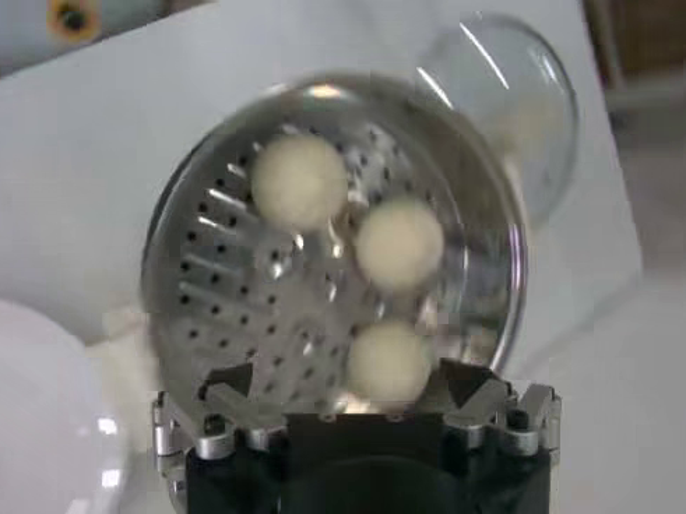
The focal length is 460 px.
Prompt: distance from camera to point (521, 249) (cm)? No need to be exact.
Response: From where the picture was taken, point (521, 249) is about 38 cm away.

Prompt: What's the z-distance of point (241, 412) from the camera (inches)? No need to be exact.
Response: From where the picture was taken, point (241, 412) is about 6 in away.

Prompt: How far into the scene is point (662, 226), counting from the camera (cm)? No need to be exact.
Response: Measured from the camera, point (662, 226) is 86 cm away.

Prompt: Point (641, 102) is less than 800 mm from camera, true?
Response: No.

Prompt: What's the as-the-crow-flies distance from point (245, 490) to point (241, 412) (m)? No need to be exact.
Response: As the crow flies, point (245, 490) to point (241, 412) is 0.03 m.

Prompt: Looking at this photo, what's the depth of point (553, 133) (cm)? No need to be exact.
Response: From the lens, point (553, 133) is about 66 cm away.

